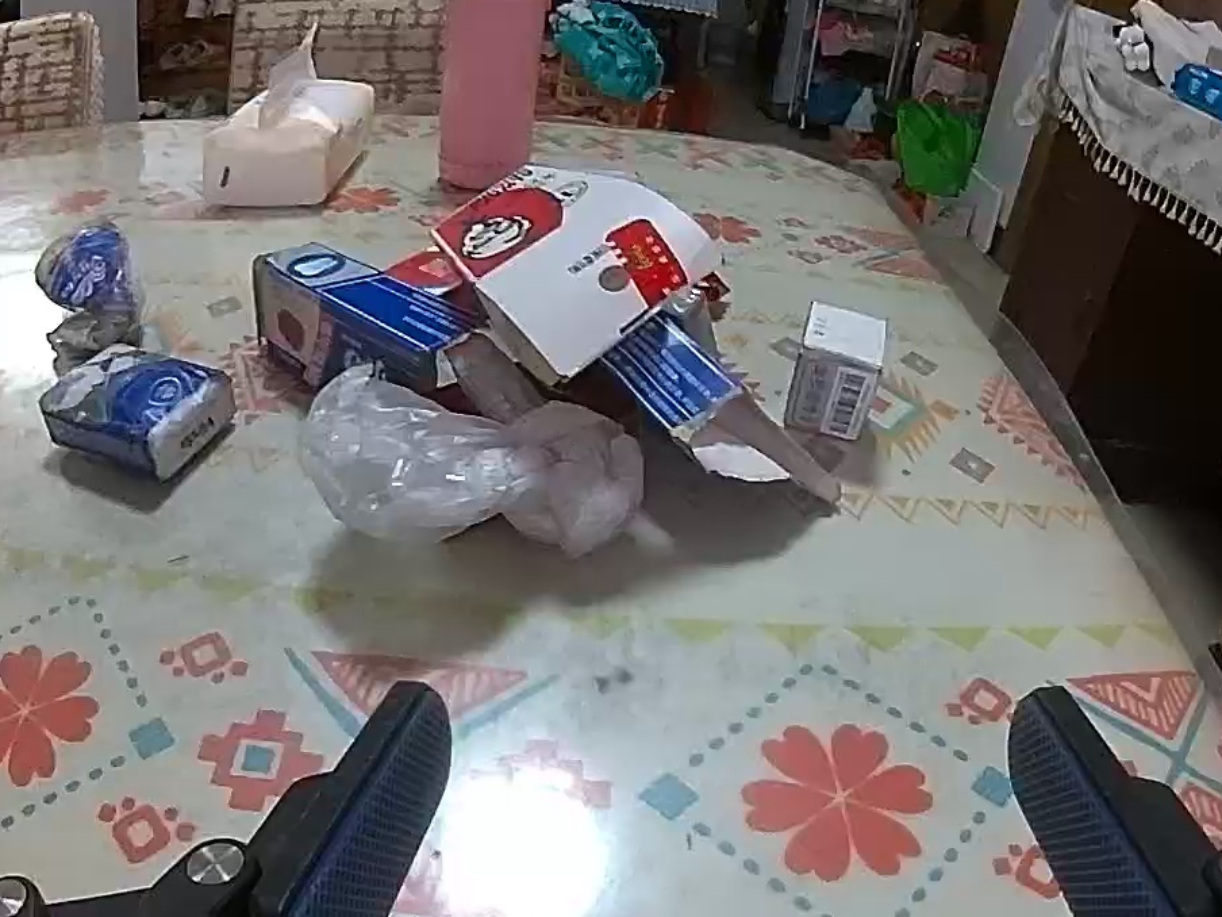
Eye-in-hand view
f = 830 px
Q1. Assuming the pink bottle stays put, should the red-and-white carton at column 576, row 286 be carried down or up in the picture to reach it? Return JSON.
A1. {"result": "up"}

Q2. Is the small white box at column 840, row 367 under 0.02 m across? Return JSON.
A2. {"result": false}

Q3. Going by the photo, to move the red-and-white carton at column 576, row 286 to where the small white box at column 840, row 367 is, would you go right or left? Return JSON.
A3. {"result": "right"}

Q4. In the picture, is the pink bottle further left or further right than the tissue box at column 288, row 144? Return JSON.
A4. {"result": "right"}

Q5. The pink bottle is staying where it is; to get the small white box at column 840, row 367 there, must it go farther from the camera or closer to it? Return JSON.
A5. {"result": "farther"}

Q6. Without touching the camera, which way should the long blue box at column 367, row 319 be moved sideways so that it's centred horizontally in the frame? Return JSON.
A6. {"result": "right"}

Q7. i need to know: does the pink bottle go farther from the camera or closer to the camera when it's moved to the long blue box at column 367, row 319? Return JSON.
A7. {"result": "closer"}

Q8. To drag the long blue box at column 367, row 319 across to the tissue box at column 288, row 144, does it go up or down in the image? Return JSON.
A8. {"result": "up"}

